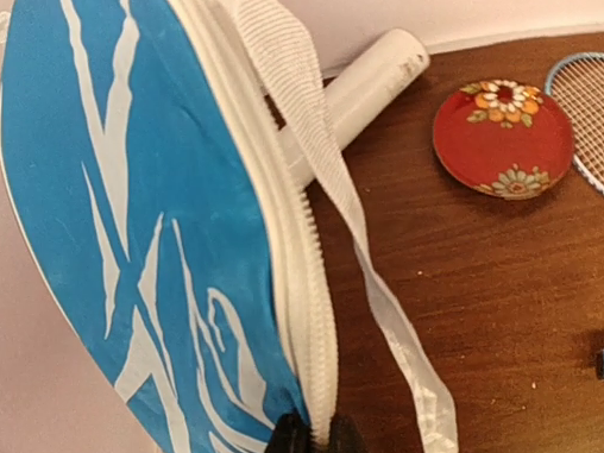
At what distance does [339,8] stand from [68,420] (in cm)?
56.4

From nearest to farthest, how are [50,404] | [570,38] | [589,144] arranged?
[50,404], [589,144], [570,38]

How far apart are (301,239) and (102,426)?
40.8 centimetres

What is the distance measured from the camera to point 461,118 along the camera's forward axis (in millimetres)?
415

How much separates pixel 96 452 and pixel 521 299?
0.453 meters

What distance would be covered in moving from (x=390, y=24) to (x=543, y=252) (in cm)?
34.4

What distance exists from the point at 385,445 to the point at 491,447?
0.095 m

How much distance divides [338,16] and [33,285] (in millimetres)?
472

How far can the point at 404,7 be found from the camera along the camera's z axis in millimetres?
449

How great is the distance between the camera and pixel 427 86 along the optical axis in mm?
462

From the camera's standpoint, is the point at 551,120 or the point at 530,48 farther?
the point at 530,48

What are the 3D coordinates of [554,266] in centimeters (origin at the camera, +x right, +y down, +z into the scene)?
(23.8, 3.8, 32.5)

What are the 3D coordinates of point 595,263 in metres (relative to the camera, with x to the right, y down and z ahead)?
(0.278, 0.035, 0.310)

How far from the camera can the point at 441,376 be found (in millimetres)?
325

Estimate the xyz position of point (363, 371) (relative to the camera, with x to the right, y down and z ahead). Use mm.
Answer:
(57, 135, 353)

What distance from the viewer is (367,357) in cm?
35.7

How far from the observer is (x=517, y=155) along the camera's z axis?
1.234 ft

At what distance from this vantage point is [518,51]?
437 mm

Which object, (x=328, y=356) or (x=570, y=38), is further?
(x=570, y=38)

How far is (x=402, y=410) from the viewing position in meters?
0.325

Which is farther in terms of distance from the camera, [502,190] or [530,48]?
[530,48]

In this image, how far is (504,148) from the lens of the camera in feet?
1.262

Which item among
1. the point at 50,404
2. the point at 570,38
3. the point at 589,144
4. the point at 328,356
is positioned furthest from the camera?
the point at 570,38
